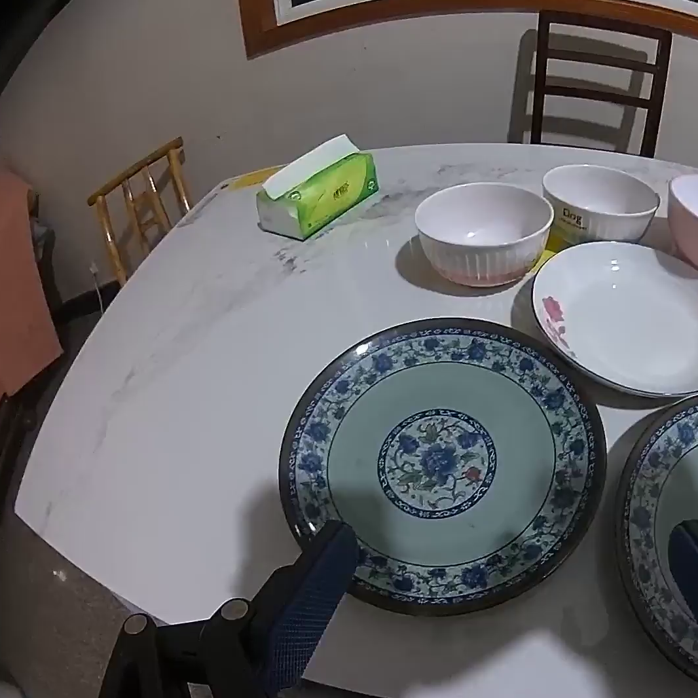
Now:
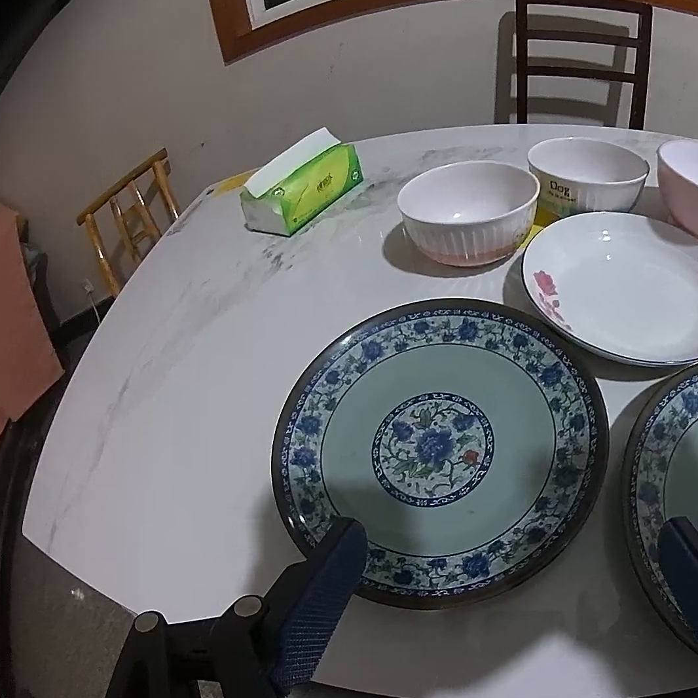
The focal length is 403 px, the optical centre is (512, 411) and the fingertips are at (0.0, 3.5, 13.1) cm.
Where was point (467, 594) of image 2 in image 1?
[465, 603]
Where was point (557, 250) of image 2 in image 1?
[566, 277]
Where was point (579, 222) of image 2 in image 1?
[589, 250]
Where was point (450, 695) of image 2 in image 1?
out of view
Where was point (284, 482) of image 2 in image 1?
[291, 485]
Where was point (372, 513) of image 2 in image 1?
[376, 521]
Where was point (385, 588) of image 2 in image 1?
[386, 594]
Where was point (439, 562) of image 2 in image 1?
[439, 572]
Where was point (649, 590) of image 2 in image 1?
[637, 608]
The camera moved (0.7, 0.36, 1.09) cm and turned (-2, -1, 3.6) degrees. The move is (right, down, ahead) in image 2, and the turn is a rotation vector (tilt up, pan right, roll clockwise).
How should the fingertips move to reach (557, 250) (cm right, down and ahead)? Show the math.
In image 1: (566, 277)
Lens distortion: small
With the camera's turn undone = (566, 277) rotated by (2, 1, -3.6) degrees = (565, 257)
Shift in x = 565 - 557 = 8 px, too small to triangulate
Estimated depth: about 30.2 cm
Right of the camera: about 3.6 cm
Down from the camera: about -12.8 cm
Offset = (right, down, depth) - fingertips = (3.6, -12.8, 30.2) - (0.0, 3.5, 13.1) = (3.6, -16.3, 17.1) cm
Would closing now pinch that exact spot? no
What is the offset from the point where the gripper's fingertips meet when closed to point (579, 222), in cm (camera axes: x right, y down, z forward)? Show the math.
In image 1: (589, 250)
Lens distortion: too large to triangulate
Estimated depth: about 30.8 cm
Right of the camera: about 5.6 cm
Down from the camera: about -15.8 cm
Offset = (right, down, depth) - fingertips = (5.6, -15.8, 30.8) - (0.0, 3.5, 13.1) = (5.6, -19.3, 17.7) cm
Would closing now pinch that exact spot? no
